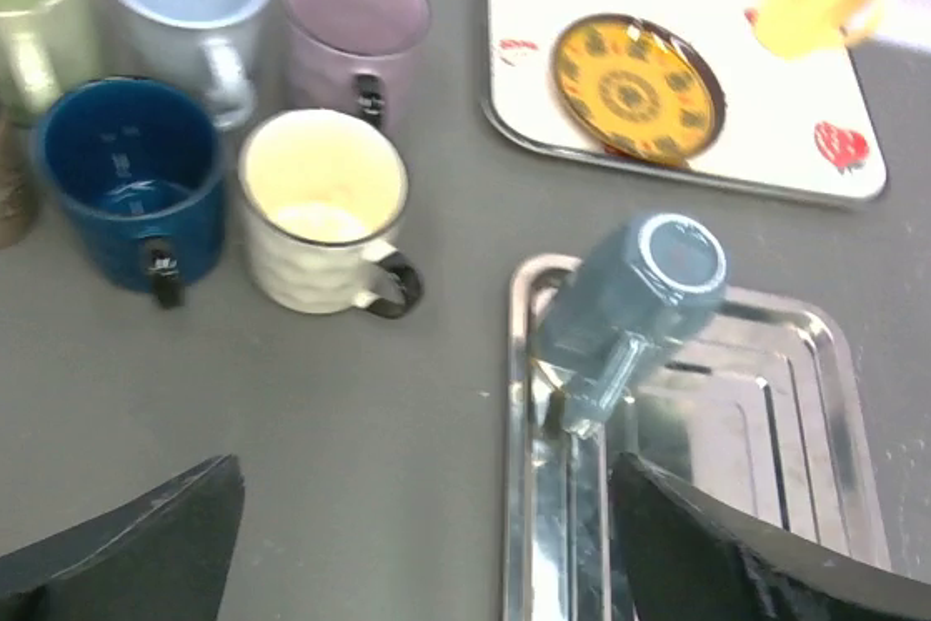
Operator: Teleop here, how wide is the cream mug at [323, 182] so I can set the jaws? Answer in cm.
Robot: 8.3 cm.
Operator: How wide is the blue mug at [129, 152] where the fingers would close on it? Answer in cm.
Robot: 8.5 cm.
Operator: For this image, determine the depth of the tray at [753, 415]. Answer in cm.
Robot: 44.5 cm.
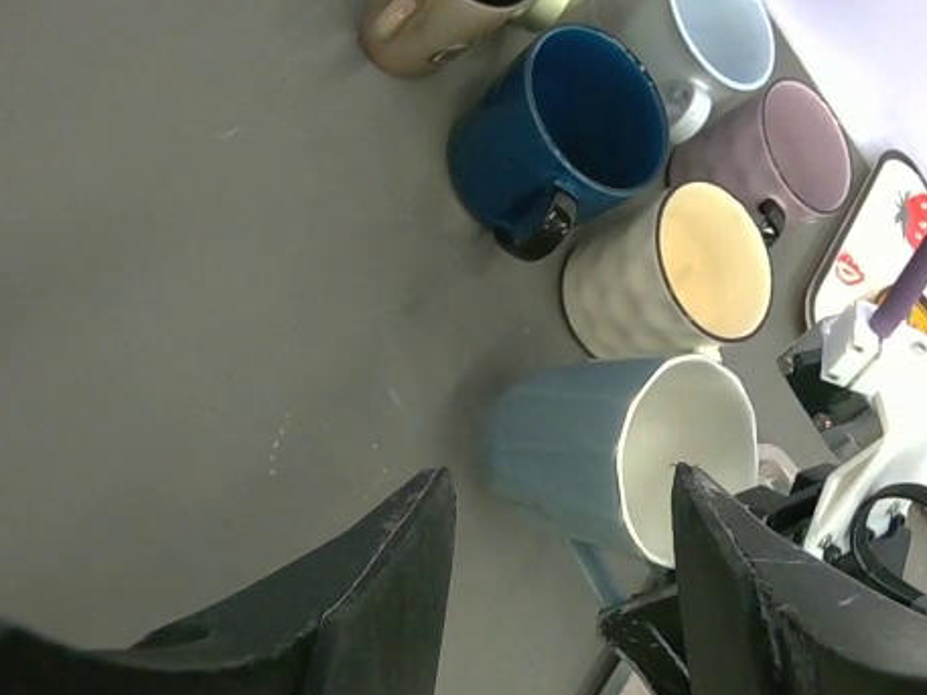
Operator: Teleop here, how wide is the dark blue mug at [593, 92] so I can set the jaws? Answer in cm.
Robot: 8.0 cm.
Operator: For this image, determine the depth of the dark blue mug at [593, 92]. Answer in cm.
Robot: 42.3 cm.
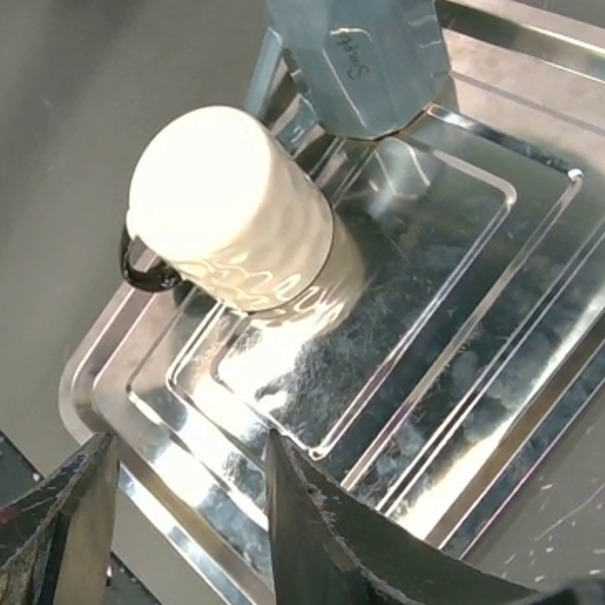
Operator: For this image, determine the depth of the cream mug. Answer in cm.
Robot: 30.9 cm.
